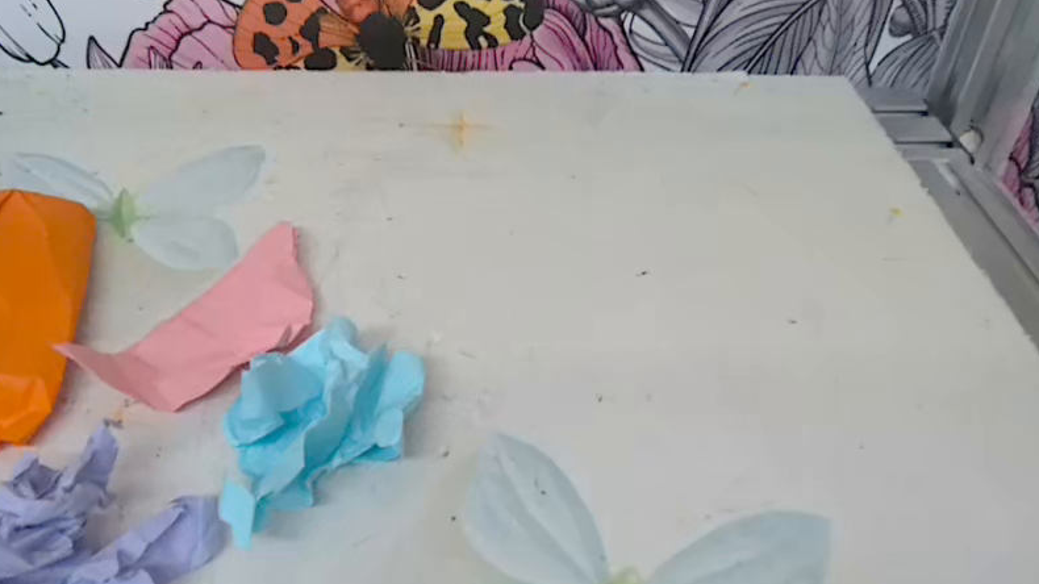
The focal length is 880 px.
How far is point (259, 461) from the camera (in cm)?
25.5
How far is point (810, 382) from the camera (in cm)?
29.5
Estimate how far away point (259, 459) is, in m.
0.255
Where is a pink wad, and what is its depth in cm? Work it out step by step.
Position in the image: (247, 317)
Edge pixels: (108, 384), (304, 276)
Size in the image = sqrt((304 - 108)**2 + (384 - 276)**2) = 224 px
Actual size ~ 7.1 cm
Distance = focal length * actual size / size in the image = 880 * 7.1 / 224 = 27.9 cm
